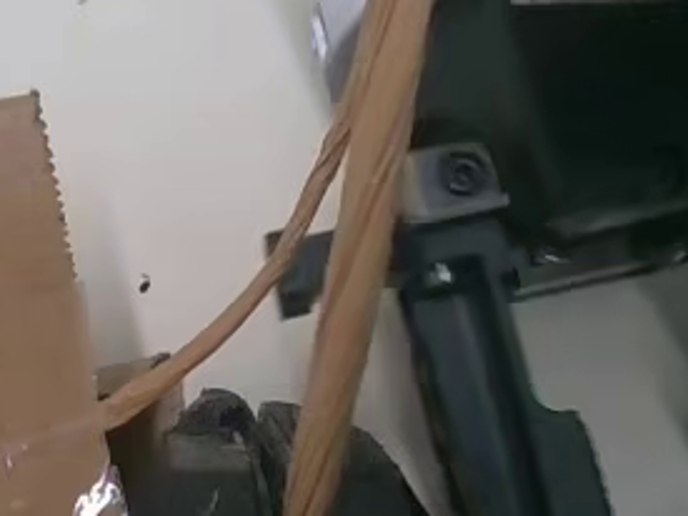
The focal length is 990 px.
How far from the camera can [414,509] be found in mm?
71

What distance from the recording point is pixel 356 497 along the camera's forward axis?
0.230ft

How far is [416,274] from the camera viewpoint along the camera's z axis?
12.6cm

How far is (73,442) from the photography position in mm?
118

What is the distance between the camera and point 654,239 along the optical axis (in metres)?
0.14

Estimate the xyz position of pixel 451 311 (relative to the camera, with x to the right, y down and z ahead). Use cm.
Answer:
(1.3, 0.7, 12.5)

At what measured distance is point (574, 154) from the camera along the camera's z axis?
0.411 ft

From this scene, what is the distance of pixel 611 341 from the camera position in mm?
180

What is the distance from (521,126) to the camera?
0.13m

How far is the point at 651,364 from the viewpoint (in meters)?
0.17
